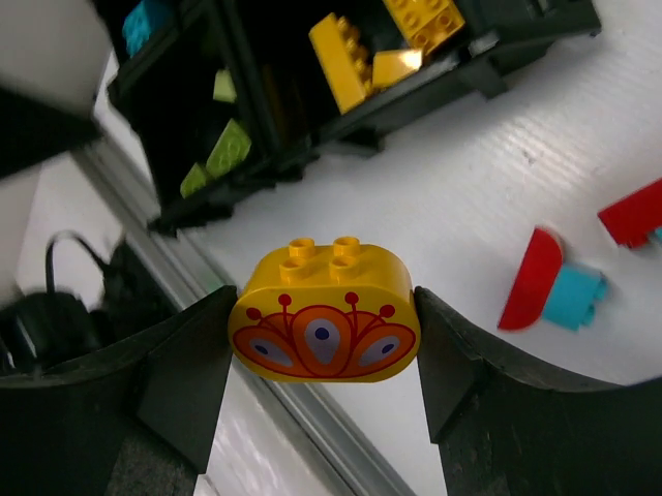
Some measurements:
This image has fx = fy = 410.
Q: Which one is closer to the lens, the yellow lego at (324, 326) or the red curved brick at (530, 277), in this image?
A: yellow lego
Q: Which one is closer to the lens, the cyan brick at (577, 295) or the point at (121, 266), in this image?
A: cyan brick at (577, 295)
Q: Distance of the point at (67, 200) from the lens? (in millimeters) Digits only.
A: 531
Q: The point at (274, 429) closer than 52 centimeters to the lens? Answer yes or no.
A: Yes
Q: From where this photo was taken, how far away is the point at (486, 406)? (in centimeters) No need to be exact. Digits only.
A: 7
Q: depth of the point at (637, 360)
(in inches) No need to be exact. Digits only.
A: 9
